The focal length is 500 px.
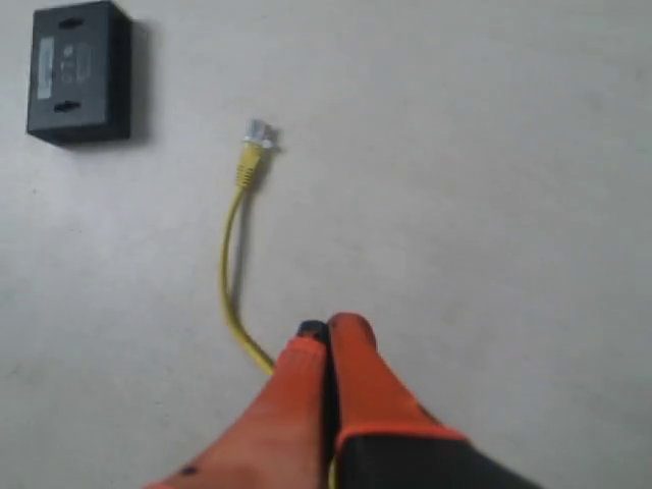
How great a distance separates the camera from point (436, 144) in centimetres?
26.8

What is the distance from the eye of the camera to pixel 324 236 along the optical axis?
26.9 centimetres

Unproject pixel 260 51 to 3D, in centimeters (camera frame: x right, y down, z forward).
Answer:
(-3.8, -10.2, 29.8)

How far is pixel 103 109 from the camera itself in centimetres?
28.5

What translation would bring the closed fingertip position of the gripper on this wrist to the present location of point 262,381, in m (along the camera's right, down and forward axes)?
(-0.034, 0.048, 0.141)

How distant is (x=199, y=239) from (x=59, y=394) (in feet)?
0.376

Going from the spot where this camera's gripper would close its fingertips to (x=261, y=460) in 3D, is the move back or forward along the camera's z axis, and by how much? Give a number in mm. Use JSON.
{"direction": "back", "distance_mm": 55}

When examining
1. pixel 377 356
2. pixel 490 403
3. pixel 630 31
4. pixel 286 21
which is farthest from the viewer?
pixel 286 21

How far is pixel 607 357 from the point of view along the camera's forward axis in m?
0.234

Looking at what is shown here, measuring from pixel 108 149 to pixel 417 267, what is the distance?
0.194 m

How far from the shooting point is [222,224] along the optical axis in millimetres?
281

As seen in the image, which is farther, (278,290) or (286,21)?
(286,21)

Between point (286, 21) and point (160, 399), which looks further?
point (286, 21)

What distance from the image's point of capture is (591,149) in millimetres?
253

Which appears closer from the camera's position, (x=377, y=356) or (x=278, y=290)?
(x=377, y=356)

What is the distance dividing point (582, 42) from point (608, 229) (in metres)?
0.099

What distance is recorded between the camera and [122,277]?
286mm

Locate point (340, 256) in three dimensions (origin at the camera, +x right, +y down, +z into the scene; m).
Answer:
(0.009, 0.017, 0.266)

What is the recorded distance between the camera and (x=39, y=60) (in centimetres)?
29.8

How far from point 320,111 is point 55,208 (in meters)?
0.168

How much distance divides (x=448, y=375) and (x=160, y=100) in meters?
0.225

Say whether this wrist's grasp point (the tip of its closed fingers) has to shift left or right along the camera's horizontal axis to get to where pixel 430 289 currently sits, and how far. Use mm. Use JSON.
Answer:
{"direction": "right", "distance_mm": 52}

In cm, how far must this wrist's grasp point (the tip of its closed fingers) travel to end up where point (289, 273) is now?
15.0

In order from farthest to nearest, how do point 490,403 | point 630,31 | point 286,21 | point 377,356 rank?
point 286,21 > point 630,31 > point 490,403 > point 377,356

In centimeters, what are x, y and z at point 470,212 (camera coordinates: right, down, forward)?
(7.4, -0.6, 25.8)

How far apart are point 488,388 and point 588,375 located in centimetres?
4.5

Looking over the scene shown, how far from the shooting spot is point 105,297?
0.285 m
